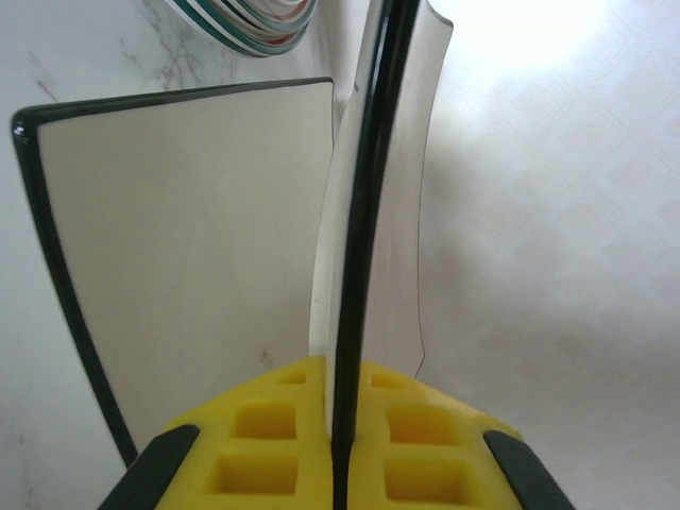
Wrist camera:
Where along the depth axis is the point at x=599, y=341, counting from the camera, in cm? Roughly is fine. I'd estimate 38 cm.
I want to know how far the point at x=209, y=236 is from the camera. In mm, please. Its depth is about 169 mm.
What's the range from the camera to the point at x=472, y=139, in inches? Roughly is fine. About 14 in from the camera.
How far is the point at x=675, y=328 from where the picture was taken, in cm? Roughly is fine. Looks like 35 cm.
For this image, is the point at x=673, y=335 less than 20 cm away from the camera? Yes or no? No
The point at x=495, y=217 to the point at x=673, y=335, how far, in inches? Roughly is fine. About 7 in apart.
